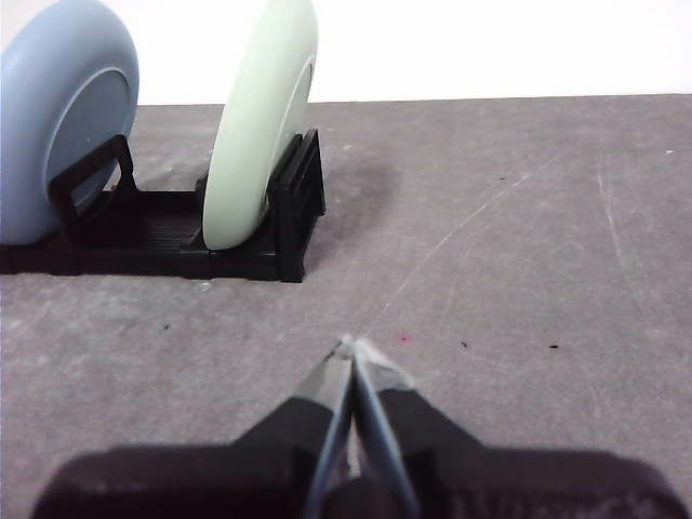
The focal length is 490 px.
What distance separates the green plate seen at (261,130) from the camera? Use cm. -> I'd estimate 28.0 centimetres.
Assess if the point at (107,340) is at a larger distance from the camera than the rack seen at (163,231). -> No.
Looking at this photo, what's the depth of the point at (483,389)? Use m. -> It's roughly 0.270 metres from the lens.
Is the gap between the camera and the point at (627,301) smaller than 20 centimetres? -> No.
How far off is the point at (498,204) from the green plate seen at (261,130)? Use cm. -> It comes to 25.0 centimetres.
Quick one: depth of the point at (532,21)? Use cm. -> 65.4 centimetres from the camera.
